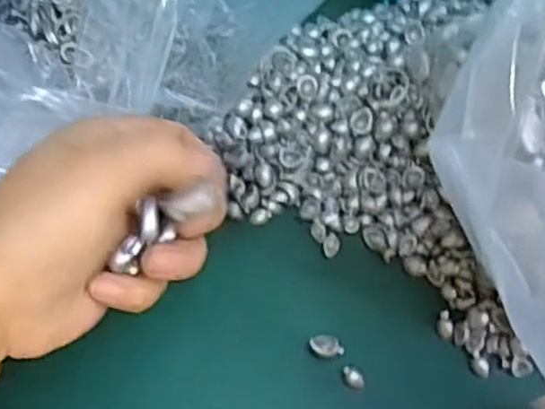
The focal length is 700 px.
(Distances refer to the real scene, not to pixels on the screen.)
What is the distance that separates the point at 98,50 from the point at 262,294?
0.140 metres

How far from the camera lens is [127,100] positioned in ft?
1.028

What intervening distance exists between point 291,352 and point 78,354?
9.1 centimetres

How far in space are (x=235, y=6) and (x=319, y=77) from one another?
80 mm

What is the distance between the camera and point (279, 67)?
0.364m

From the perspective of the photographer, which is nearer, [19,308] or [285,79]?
[19,308]

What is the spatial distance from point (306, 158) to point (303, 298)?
0.227 feet

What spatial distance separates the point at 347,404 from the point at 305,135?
0.426 ft

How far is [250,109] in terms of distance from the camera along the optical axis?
0.349m

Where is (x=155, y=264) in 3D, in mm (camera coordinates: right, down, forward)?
(-43, 22, 256)

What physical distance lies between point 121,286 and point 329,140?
13.2 cm

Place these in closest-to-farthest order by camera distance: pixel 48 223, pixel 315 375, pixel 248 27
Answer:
pixel 48 223
pixel 315 375
pixel 248 27

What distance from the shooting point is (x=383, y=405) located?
30.2 centimetres

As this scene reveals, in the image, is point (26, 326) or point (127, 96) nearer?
point (26, 326)

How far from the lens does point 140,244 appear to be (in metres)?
0.260

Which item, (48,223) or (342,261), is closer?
(48,223)

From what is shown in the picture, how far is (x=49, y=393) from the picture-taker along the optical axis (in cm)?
28.2

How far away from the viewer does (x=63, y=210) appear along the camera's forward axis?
22.1 cm

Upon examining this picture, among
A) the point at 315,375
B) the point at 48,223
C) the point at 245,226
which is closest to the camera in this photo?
the point at 48,223

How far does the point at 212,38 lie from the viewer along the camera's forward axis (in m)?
0.382

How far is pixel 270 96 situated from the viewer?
356 millimetres

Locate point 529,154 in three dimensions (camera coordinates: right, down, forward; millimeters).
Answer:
(95, -19, 265)

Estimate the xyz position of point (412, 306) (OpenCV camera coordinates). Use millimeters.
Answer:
(64, 47, 324)
